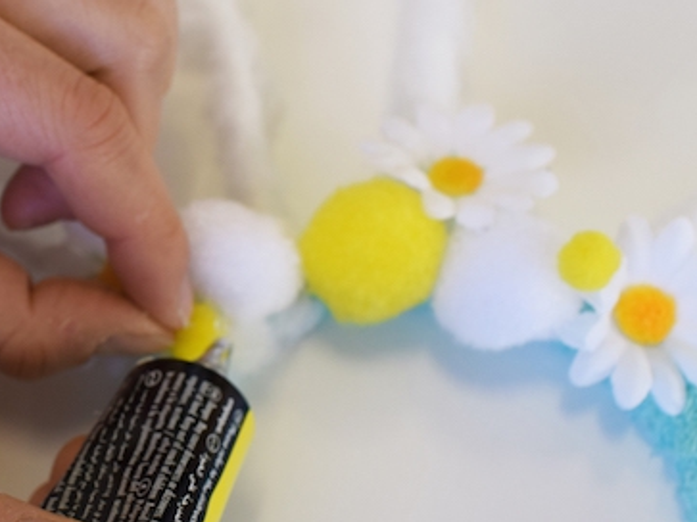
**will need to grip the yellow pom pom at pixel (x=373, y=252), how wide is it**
0.8 inches.

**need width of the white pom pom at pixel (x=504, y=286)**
0.7 inches.

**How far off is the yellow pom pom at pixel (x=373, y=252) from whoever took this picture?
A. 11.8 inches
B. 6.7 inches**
B. 6.7 inches

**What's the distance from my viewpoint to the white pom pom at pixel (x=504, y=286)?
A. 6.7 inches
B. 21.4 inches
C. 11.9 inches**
A. 6.7 inches

